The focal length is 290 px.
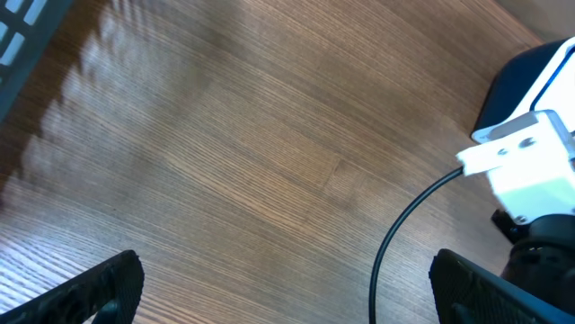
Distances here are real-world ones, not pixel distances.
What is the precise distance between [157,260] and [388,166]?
10.81 inches

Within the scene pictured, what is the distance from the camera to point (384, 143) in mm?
347

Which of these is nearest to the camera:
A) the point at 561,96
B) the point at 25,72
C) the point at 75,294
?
the point at 75,294

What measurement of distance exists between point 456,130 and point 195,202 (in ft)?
1.078

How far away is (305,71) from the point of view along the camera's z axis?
0.326 meters

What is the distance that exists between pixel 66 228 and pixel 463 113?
46.4cm

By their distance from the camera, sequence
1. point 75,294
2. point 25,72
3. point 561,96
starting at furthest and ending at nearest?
point 561,96
point 25,72
point 75,294

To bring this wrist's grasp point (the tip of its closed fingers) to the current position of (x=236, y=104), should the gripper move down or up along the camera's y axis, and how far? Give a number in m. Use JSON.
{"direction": "up", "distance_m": 0.095}

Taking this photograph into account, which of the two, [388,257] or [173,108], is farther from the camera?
[388,257]

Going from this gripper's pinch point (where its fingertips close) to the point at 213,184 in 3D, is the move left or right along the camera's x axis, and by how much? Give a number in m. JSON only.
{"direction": "left", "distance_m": 0.077}

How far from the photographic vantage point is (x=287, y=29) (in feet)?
1.054

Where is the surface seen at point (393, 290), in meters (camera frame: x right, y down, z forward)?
(0.127, 0.154, 0.350)

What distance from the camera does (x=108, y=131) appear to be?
28.3cm

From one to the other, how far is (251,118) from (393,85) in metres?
0.175

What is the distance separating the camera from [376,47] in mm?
345

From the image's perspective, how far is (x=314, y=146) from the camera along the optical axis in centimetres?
32.8

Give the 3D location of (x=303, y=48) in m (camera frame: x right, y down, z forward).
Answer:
(0.017, -0.128, 0.325)

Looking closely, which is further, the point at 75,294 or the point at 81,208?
the point at 81,208

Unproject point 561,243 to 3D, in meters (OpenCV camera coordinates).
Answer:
(0.175, 0.051, 0.185)

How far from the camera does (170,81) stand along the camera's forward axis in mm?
295

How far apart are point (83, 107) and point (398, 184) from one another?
1.140 feet

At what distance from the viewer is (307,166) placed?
1.071ft

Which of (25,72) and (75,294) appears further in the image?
(25,72)

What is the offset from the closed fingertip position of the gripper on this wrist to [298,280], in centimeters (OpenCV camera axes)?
(1.3, 9.7, 23.0)

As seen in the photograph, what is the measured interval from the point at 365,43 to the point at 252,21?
133 millimetres

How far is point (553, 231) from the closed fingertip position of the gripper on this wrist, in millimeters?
207

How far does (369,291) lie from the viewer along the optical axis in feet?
1.114
